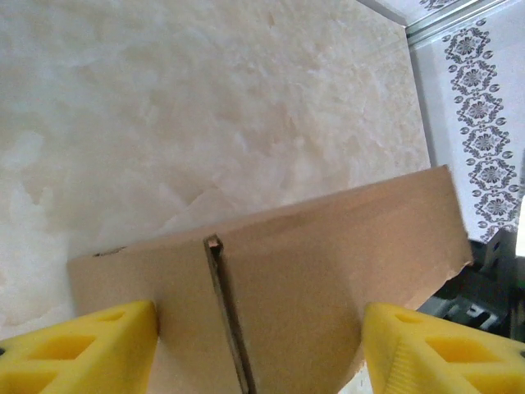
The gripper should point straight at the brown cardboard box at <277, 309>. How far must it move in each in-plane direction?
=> right: 0.5cm, then up: 1.0cm
